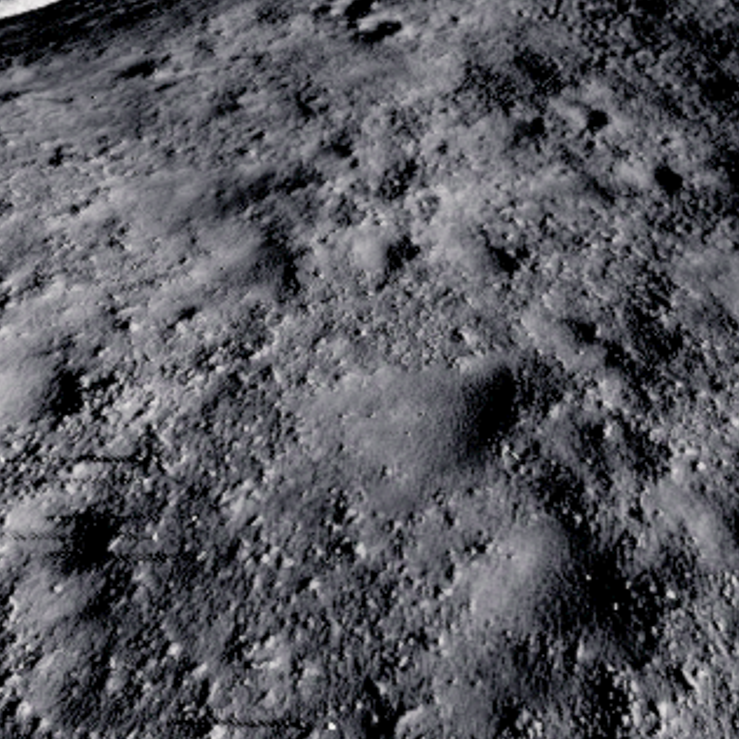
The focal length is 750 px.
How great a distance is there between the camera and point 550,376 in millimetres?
5886

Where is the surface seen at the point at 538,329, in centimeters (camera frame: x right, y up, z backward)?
(149, 35, -642)

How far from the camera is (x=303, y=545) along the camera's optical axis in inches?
181

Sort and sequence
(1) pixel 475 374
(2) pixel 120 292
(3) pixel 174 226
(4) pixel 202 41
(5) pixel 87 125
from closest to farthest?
(1) pixel 475 374
(2) pixel 120 292
(3) pixel 174 226
(5) pixel 87 125
(4) pixel 202 41

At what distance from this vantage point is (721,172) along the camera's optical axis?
940 cm

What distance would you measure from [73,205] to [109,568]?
4.58 metres

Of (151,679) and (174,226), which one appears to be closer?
(151,679)

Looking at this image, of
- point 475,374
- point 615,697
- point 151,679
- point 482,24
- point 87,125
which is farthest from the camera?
point 482,24

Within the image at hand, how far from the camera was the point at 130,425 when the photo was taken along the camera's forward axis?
17.8 ft

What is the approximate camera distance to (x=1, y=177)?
826 centimetres

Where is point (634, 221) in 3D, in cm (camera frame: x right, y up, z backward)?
(302, 167, -821)

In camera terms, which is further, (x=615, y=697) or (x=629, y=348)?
(x=629, y=348)

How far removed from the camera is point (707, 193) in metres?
8.93

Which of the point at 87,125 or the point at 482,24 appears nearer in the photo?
the point at 87,125

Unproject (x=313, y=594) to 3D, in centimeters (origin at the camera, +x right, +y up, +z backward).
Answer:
(-30, -128, -433)

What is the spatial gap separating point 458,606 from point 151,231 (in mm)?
4993

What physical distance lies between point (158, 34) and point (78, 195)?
5.48 m

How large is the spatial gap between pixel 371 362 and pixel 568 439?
1665mm

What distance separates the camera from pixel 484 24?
44.4 feet

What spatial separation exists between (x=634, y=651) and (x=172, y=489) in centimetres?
298

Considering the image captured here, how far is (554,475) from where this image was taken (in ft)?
16.5

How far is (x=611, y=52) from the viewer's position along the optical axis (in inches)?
503

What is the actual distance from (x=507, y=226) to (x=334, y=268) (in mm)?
2093
